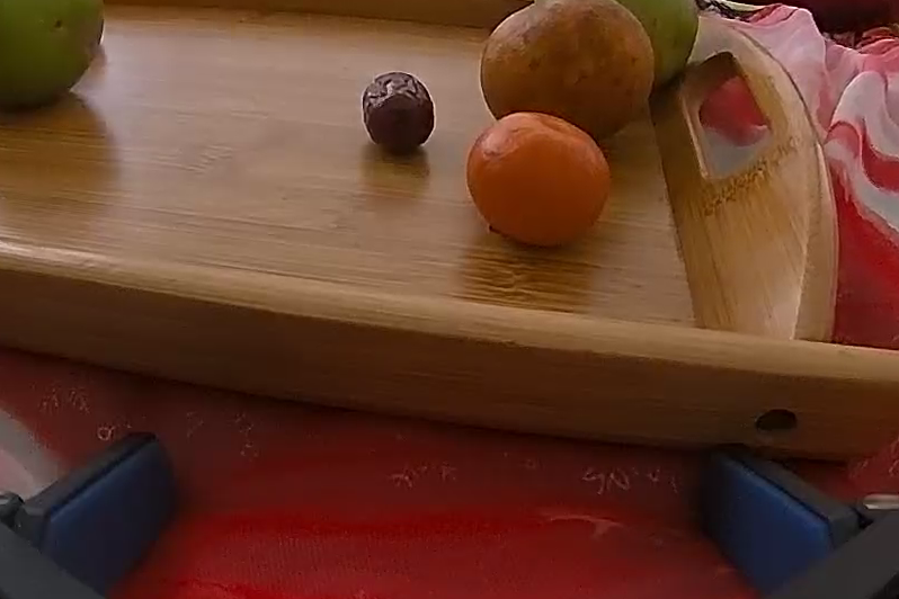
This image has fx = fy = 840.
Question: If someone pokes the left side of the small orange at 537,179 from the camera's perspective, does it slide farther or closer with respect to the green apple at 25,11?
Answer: farther

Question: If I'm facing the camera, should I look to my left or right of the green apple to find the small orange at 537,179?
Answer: left

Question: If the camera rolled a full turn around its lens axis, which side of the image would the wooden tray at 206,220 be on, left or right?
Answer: left

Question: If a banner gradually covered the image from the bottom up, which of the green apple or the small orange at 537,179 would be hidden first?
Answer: the small orange

